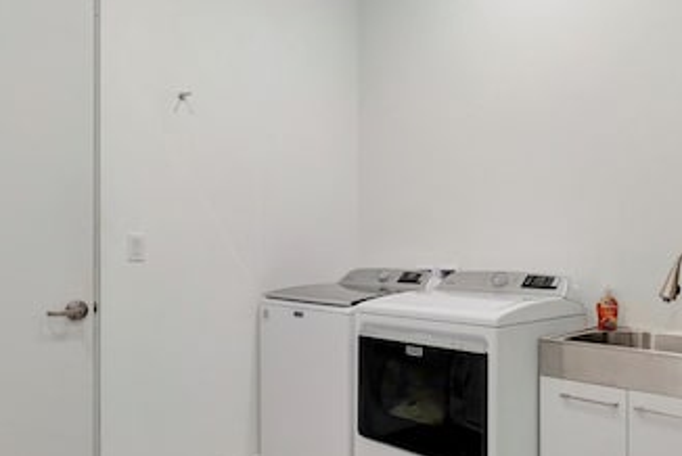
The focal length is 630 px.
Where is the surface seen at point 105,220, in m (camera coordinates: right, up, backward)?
(-0.96, 0.03, -2.59)

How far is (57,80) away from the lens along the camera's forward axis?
2478mm

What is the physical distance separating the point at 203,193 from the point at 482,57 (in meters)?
1.44

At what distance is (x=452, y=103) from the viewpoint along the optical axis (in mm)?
3080

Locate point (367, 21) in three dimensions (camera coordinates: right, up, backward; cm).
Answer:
(15, 116, -358)

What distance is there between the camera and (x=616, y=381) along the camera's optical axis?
6.64ft

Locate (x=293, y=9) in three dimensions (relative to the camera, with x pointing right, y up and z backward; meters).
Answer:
(-0.24, 1.14, -3.32)

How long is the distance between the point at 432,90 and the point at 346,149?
24.2 inches

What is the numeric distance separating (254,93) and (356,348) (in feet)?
4.50

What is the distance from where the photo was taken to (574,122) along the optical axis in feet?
8.57

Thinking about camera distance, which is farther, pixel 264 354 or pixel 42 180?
pixel 264 354

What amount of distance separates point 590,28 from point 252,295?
1921 millimetres

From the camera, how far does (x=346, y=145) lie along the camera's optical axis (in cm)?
355

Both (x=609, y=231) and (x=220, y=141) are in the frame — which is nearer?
(x=609, y=231)

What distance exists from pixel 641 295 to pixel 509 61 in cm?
118

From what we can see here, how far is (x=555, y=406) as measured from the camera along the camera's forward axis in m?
2.20

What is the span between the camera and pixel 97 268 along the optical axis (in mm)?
2565

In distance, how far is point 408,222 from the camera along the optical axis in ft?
10.8

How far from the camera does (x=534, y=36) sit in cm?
276

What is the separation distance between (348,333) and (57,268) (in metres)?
1.18
